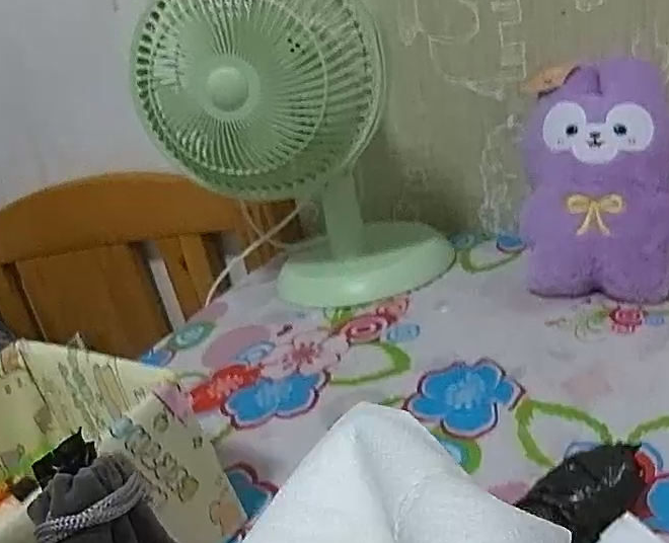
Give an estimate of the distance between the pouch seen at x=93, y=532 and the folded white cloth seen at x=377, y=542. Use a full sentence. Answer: The vector from the pouch seen at x=93, y=532 to the folded white cloth seen at x=377, y=542 has a length of 9.1 centimetres.
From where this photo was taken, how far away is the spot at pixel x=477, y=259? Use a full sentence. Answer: Measured from the camera, the spot at pixel x=477, y=259 is 59.1 centimetres away.
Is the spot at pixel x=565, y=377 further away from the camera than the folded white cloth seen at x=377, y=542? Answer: Yes.
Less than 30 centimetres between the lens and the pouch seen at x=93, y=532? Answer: Yes.
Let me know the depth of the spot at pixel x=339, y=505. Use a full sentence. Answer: The spot at pixel x=339, y=505 lies at roughly 13.7 centimetres from the camera.
